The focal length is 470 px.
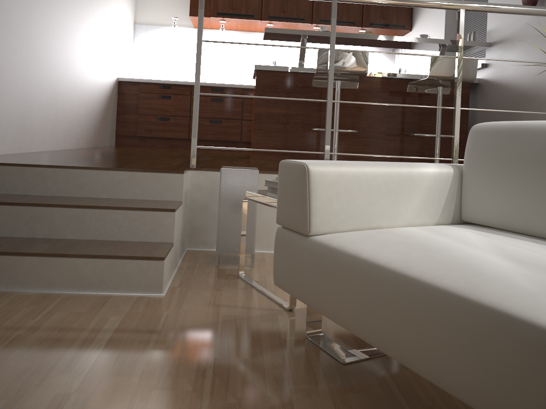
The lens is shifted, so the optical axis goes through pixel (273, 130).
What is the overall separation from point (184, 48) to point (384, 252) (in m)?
5.44

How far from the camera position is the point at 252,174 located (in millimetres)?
2298

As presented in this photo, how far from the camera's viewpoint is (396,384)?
1.25m

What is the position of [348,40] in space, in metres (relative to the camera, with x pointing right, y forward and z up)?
(0.63, 3.87, 0.74)

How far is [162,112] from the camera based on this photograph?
552cm

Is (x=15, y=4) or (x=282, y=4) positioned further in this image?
(x=282, y=4)

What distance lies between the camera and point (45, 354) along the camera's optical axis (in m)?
1.32

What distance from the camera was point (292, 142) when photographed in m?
3.92

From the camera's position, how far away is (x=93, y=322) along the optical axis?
1.54m

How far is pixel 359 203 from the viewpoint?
1373 mm

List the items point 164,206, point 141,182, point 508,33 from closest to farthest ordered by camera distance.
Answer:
point 164,206
point 141,182
point 508,33

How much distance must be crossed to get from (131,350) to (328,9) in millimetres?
4908

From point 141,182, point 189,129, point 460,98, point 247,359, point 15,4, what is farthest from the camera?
point 189,129

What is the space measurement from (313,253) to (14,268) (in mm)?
1252

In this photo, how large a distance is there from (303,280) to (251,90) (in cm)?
441

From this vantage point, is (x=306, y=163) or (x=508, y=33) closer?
(x=306, y=163)

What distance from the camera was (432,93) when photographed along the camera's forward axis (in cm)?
379

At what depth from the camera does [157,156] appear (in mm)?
3608

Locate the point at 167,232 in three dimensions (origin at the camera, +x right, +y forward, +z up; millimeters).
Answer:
(-471, 2088, -459)

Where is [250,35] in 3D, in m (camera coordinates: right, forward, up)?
(-0.30, 6.23, 1.26)

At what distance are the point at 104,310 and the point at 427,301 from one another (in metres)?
1.21

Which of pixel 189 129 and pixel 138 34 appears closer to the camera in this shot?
pixel 189 129

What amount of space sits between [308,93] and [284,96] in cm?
20
